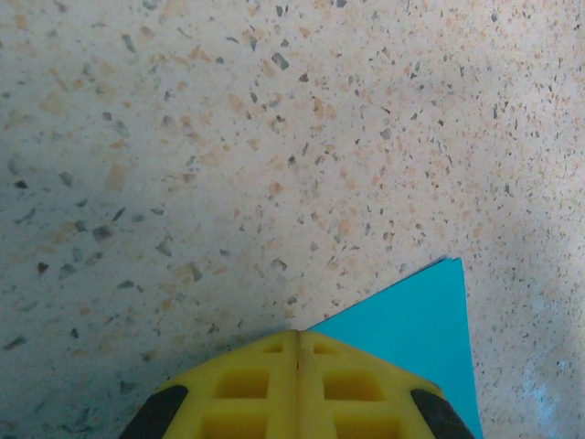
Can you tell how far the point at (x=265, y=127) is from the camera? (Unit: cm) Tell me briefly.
The point at (x=265, y=127) is at a depth of 9 cm.
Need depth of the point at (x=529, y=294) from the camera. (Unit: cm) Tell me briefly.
The point at (x=529, y=294) is at a depth of 16 cm.
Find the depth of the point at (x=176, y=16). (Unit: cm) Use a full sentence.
The camera is separated from the point at (x=176, y=16) by 8 cm.
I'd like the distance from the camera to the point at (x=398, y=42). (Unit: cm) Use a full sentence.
From the viewpoint of this photo, the point at (x=398, y=42) is 11 cm away.
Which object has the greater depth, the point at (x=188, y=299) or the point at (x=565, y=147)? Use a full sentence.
As for the point at (x=188, y=299) and the point at (x=565, y=147), the farther away is the point at (x=565, y=147).
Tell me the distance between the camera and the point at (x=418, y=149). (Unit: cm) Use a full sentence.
Measured from the camera, the point at (x=418, y=149) is 12 cm away.
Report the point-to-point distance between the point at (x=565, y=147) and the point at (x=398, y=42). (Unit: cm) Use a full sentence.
A string stretched from the point at (x=565, y=147) to the point at (x=398, y=42) would measure 12 cm.
